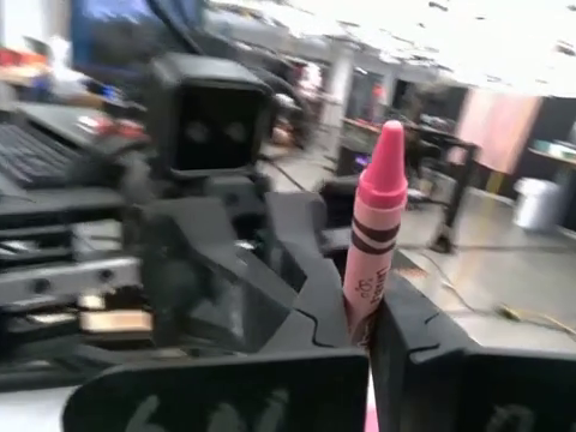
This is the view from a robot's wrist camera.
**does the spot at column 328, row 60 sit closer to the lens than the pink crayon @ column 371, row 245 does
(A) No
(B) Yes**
A

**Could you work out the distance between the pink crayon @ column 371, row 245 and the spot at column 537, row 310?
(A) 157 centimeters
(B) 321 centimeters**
B

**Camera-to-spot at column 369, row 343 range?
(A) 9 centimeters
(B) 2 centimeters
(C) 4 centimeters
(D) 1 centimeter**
A

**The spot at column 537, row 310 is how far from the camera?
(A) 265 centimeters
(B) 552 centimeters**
A

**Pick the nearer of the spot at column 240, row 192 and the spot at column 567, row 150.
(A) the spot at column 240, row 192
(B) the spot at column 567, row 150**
A

